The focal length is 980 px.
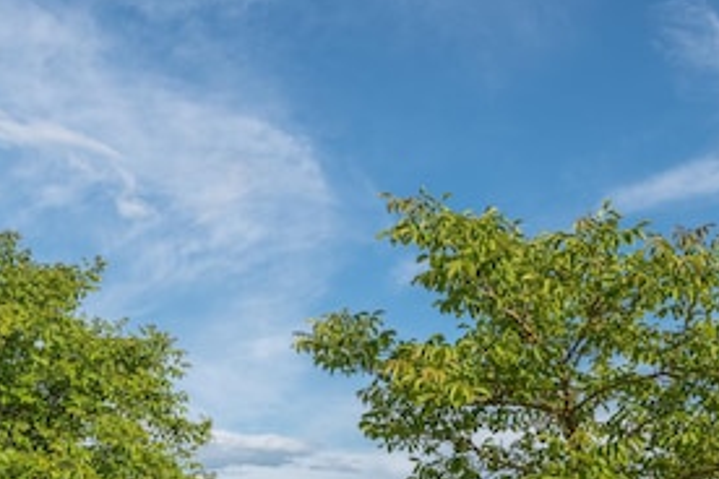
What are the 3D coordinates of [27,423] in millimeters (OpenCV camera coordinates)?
(-4379, 2412, 12286)

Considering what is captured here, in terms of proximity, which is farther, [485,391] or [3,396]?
[3,396]

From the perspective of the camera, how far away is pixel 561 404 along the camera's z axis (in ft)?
32.2

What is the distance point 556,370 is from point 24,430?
23.1 ft

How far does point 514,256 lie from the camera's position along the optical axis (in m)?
9.26

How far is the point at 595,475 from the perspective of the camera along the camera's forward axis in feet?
26.7

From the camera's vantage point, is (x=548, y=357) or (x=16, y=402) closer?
(x=548, y=357)

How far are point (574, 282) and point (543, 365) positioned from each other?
2.69 feet

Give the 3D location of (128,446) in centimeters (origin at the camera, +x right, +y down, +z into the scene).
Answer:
(-287, 258, 1176)

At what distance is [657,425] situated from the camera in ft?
30.2

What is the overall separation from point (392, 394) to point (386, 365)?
4.22 ft

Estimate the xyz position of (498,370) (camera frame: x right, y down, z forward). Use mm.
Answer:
(1283, 1251, 9359)

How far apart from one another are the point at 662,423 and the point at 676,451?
0.91 feet

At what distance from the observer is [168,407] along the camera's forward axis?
13.7 m

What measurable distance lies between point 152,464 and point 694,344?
661 cm

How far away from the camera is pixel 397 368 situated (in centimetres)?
872

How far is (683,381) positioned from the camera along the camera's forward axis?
31.0 feet

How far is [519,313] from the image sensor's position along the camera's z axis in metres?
9.50

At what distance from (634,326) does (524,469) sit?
1729 mm

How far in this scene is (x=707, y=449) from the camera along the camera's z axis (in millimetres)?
8906
